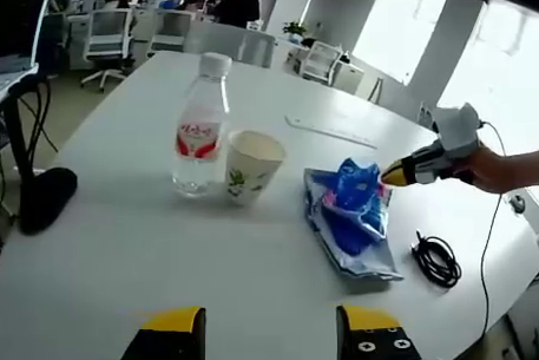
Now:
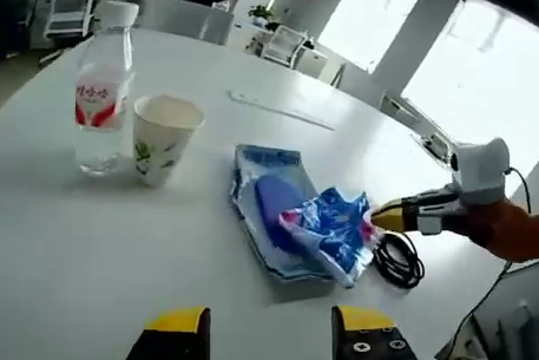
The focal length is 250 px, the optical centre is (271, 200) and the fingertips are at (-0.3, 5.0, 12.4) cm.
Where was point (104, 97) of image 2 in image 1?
[208, 135]
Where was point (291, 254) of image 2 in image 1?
[355, 255]
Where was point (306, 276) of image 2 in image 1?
[369, 273]
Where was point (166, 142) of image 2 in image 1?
[259, 171]
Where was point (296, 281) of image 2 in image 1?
[363, 277]
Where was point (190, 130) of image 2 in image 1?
[280, 162]
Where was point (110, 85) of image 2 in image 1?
[213, 125]
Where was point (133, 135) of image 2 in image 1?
[227, 164]
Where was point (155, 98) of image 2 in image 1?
[243, 134]
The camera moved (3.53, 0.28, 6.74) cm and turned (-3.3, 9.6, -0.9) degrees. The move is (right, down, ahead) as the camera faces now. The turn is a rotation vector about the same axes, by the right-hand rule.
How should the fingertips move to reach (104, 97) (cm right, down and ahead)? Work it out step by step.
Match in image 1: (208, 135)
Lens distortion: too large to triangulate
Depth by eye ≈ 16.2 cm
Right of the camera ≈ -14.0 cm
Down from the camera ≈ -8.6 cm
From the fingertips = (right, down, depth) − fingertips = (-14.0, -8.6, 16.2) − (-0.3, 5.0, 12.4) = (-13.7, -13.6, 3.8) cm
Would closing now pinch that exact spot? no
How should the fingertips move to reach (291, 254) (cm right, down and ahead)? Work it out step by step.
Match in image 1: (355, 255)
Lens distortion: too large to triangulate
Depth by eye ≈ 24.8 cm
Right of the camera ≈ 2.1 cm
Down from the camera ≈ 5.5 cm
From the fingertips = (right, down, depth) − fingertips = (2.1, 5.5, 24.8) − (-0.3, 5.0, 12.4) = (2.4, 0.5, 12.4) cm
Would closing now pinch that exact spot? no
